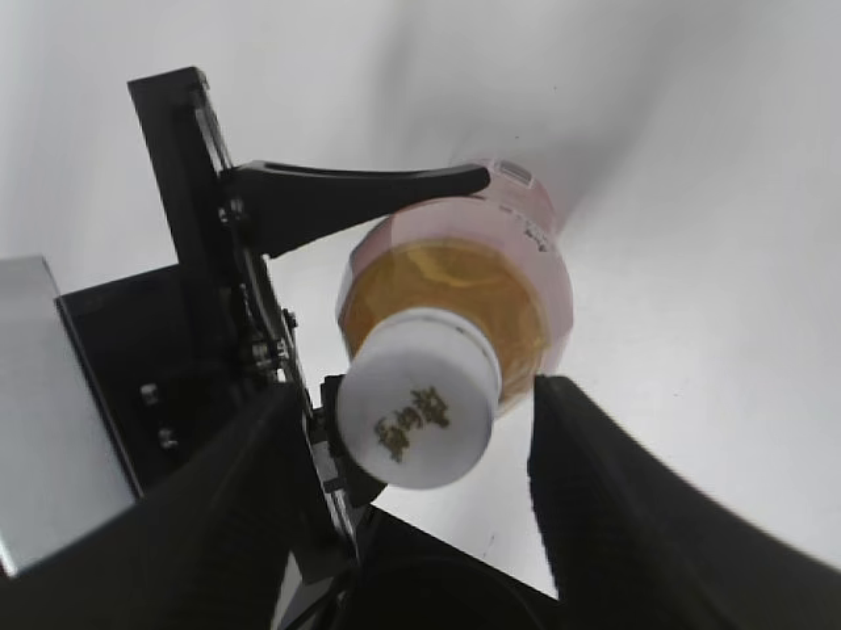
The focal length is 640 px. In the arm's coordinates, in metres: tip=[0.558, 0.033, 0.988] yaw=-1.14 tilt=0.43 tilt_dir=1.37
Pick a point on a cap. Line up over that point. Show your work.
Cap: pixel (419, 408)
Going straight down, the gripper lands at: (429, 412)
Offset right in the picture ≈ -0.002 m
Offset up in the picture ≈ 0.001 m
Picture right, in the arm's axes = (cos(yaw), sin(yaw)) = (cos(-1.14), sin(-1.14)) = (0.418, -0.909)
Picture up, in the arm's axes = (-sin(yaw), cos(yaw)) = (0.909, 0.418)
Move = offset right · picture right + offset up · picture up = -0.002 · (0.418, -0.909) + 0.001 · (0.909, 0.418) = (0.000, 0.002) m
Goal = tip + move = (0.558, 0.033) + (0.000, 0.002) = (0.558, 0.035) m
Distance to move = √(0.000² + 0.002²) = 0.002 m
Lined up already (within 0.02 m)? 0.002 < 0.02, so yes
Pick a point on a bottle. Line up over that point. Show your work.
Bottle: pixel (526, 263)
Going straight down, the gripper lands at: (429, 412)
Offset right in the picture ≈ 0.010 m
Offset up in the picture ≈ 0.023 m
Picture right, in the arm's axes = (cos(yaw), sin(yaw)) = (cos(-1.14), sin(-1.14)) = (0.418, -0.909)
Picture up, in the arm's axes = (-sin(yaw), cos(yaw)) = (0.909, 0.418)
Move = offset right · picture right + offset up · picture up = 0.010 · (0.418, -0.909) + 0.023 · (0.909, 0.418) = (0.025, 0.001) m
Goal = tip + move = (0.558, 0.033) + (0.025, 0.001) = (0.583, 0.034) m
Distance to move = √(0.025² + 0.001²) = 0.025 m
Lined up already (within 0.02 m)? 0.025 ≥ 0.02, so no
